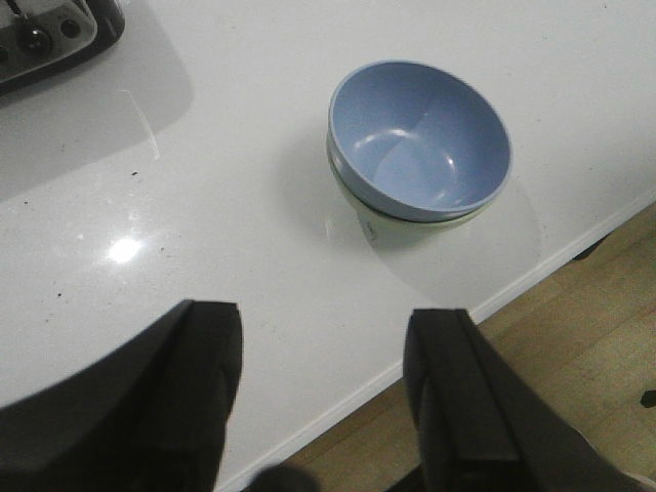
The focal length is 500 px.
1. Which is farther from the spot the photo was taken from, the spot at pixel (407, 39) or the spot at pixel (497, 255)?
the spot at pixel (407, 39)
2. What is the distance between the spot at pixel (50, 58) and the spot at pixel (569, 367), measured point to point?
44.5 inches
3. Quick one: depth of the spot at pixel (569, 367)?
44.1 inches
